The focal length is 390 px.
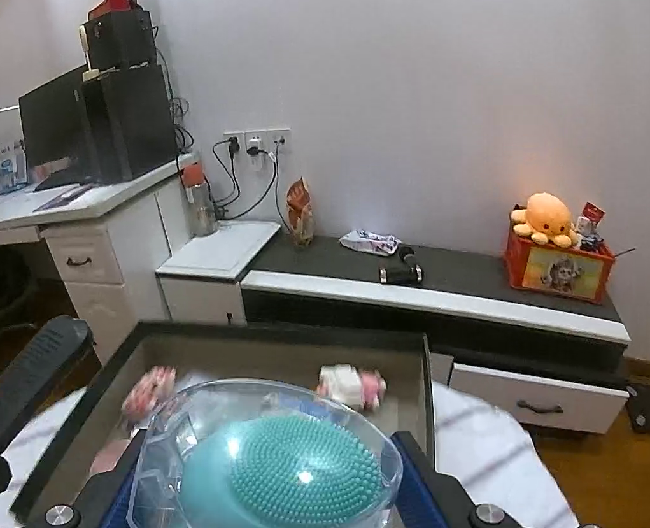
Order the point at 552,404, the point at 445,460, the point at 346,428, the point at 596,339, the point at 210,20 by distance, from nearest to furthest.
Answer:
the point at 346,428, the point at 445,460, the point at 596,339, the point at 552,404, the point at 210,20

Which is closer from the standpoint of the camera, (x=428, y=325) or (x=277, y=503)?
(x=277, y=503)

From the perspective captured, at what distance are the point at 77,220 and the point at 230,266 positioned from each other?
0.494 metres

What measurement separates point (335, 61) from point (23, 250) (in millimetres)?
2100

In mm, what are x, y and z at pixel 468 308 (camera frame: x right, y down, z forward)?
(386, 106, 1004)

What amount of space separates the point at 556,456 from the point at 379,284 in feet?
2.585

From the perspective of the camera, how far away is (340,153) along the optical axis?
1285 mm

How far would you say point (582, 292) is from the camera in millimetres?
1021

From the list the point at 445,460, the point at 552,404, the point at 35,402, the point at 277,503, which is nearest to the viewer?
the point at 277,503

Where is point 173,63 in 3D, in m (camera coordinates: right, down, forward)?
(-0.517, -0.769, 1.244)

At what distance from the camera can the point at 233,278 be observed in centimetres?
114.5

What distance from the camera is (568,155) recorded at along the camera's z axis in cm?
106.3

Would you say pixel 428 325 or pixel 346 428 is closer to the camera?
pixel 346 428

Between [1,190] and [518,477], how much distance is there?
2476 mm

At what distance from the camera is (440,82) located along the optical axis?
3.579ft

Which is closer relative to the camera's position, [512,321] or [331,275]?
[512,321]

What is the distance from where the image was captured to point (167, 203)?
1.258 meters

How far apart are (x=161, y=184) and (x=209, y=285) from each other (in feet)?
1.285

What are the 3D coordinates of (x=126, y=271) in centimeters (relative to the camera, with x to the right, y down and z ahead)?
(-59.1, 0.4, 107.6)

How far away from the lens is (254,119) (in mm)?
1296

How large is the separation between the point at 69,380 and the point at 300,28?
1605 mm

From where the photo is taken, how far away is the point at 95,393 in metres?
0.286

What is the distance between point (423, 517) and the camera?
2.98 inches
